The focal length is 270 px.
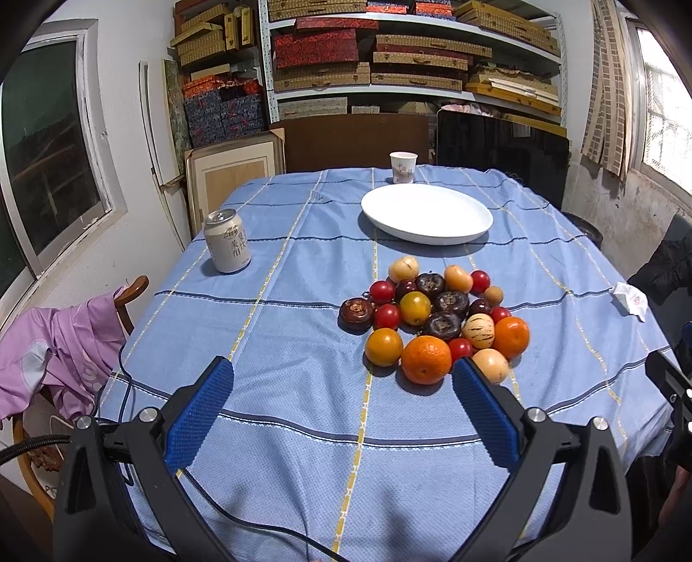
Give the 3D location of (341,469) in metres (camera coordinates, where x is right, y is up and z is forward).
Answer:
(0.000, -0.148, 0.176)

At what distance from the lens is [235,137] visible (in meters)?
1.375

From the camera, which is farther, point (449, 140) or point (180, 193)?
point (180, 193)

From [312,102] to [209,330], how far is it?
56.79 inches

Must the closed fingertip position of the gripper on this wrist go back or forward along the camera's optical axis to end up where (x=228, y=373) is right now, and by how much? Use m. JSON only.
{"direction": "back", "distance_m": 0.031}

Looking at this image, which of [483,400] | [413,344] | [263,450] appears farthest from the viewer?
[413,344]

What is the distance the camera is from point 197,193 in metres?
1.402

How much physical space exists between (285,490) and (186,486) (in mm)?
94

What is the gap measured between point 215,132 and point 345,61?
0.911 meters

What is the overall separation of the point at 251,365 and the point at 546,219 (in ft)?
2.228

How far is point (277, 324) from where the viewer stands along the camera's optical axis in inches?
12.31

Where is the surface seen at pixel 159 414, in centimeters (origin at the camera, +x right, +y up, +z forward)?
(-5.6, -4.0, 6.0)

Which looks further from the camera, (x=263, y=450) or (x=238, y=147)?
(x=238, y=147)

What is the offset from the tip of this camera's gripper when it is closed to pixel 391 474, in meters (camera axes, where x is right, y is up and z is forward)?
(0.039, -0.116, 0.039)

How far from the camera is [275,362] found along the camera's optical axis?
268 millimetres

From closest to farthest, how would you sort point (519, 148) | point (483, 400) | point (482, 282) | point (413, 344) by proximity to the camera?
point (483, 400) < point (413, 344) < point (482, 282) < point (519, 148)

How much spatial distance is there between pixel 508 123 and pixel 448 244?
133.7cm

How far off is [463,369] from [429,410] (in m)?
0.148

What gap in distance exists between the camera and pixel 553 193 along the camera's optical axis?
4.248 ft

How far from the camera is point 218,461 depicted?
6.97 inches

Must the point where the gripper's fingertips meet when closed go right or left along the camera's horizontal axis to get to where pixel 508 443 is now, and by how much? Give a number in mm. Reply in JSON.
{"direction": "right", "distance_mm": 49}

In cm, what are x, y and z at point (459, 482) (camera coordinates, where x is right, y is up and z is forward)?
(9.5, -15.9, 15.4)

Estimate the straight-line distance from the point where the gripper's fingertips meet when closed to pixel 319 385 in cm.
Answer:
13.2

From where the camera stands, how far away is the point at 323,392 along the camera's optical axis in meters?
0.238

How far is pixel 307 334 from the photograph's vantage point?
0.298 metres

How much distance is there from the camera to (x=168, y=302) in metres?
0.346

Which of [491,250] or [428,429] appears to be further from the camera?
[491,250]
